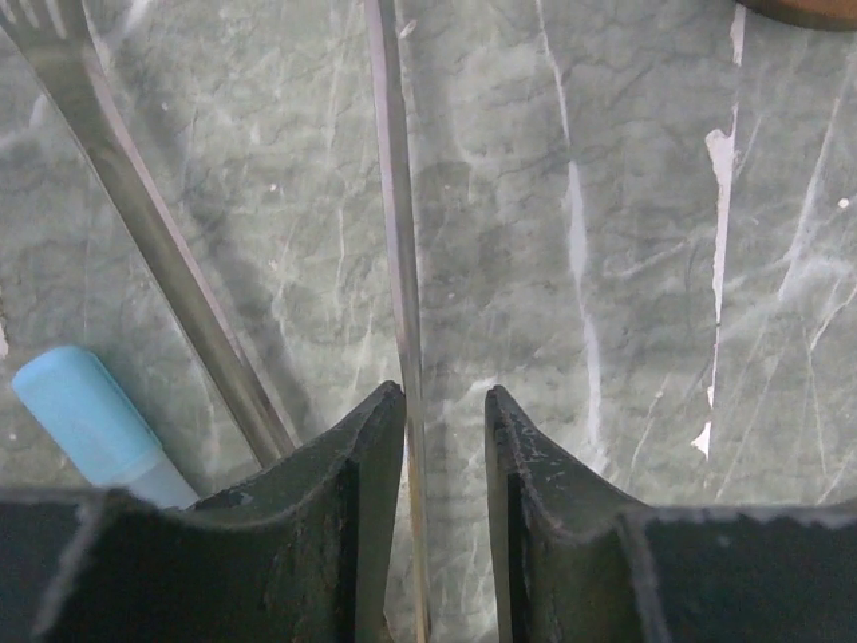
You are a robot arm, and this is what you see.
**To place a caption next to the pale blue handle outside the gap between the pale blue handle and the gripper, should it sit to the left or right of the pale blue handle?**
left

**Suppose the left side of the image were blacked out. Would the pale blue handle be hidden?**
yes

